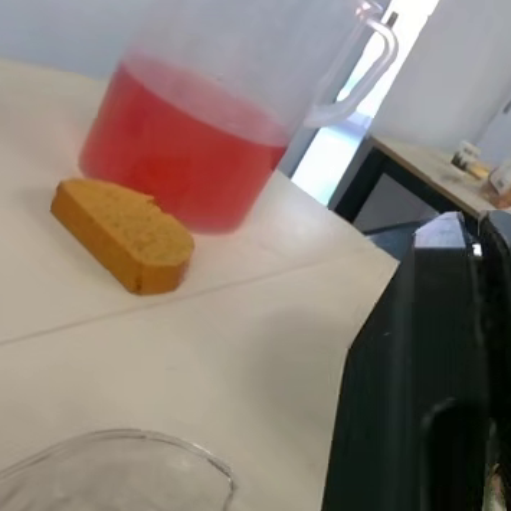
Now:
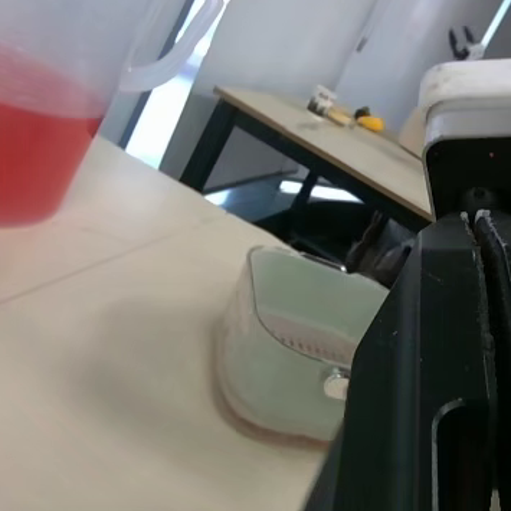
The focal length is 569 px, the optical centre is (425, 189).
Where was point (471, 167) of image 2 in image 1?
moved
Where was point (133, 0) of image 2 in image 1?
[324, 48]
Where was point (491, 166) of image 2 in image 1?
moved
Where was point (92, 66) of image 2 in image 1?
[286, 103]
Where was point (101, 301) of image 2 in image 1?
[271, 307]
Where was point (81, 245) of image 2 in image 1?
[257, 257]
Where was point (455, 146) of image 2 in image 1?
moved
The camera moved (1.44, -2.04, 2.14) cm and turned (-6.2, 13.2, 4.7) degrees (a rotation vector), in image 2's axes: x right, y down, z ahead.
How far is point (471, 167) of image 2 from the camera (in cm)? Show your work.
Same point in image 1: it moved, so can't triangulate
Depth by eye ≈ 12.9 cm
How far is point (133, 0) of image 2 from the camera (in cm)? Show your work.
Same point in image 1: (324, 48)
Lens distortion: too large to triangulate
Depth by eye ≈ 46.2 cm
